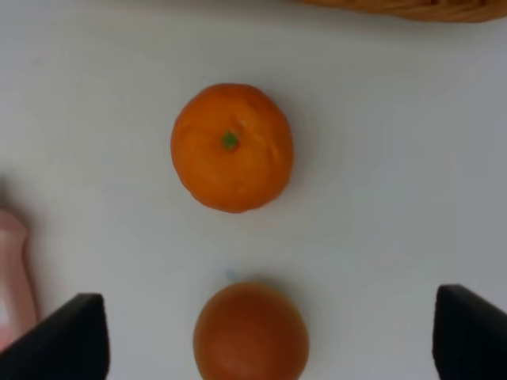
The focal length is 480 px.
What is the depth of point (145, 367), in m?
0.31
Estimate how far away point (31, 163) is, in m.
0.33
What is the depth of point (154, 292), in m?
0.32
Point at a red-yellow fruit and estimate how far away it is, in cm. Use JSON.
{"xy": [250, 332], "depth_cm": 25.8}
